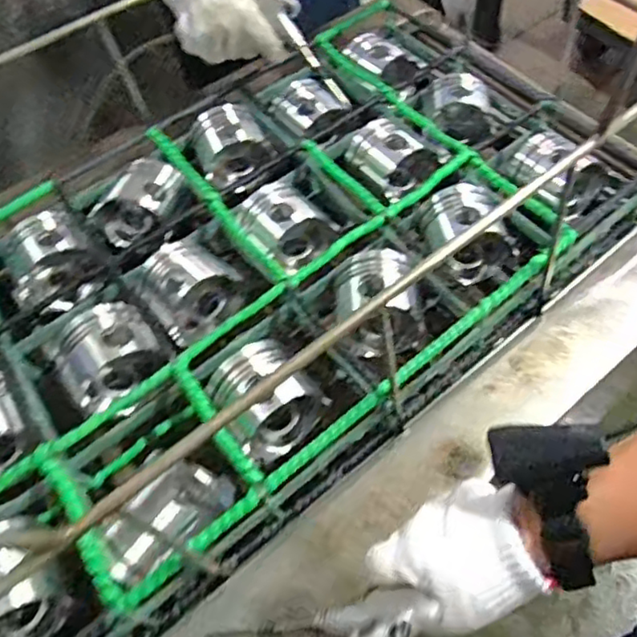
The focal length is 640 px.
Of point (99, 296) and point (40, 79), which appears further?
point (40, 79)

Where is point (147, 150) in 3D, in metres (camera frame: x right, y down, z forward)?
(-0.217, -0.224, 0.828)

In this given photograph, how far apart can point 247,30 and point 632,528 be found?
0.65 meters

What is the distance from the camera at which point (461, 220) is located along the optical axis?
26.74 inches

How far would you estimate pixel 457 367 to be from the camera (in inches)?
27.31

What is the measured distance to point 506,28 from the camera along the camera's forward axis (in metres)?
1.95

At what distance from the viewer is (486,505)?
0.45 metres

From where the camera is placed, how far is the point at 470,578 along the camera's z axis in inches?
16.17

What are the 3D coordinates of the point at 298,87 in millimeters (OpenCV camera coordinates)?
(-24, -319, 839)

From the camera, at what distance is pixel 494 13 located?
190.2cm

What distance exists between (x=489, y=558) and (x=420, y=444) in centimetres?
21.6

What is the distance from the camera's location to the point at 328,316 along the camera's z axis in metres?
0.72

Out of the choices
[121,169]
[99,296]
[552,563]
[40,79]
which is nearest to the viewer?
[552,563]

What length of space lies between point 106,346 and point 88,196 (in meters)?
0.23

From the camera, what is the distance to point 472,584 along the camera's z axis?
16.09 inches

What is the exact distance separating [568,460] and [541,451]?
1.6cm

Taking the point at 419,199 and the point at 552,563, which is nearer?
the point at 552,563

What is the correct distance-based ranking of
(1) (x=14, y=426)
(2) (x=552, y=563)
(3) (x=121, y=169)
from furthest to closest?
1. (3) (x=121, y=169)
2. (1) (x=14, y=426)
3. (2) (x=552, y=563)

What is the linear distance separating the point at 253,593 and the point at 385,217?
0.37 meters

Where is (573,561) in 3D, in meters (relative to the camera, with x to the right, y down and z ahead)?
(0.156, 0.143, 0.398)

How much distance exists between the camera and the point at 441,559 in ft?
1.39

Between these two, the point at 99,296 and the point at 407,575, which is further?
the point at 99,296
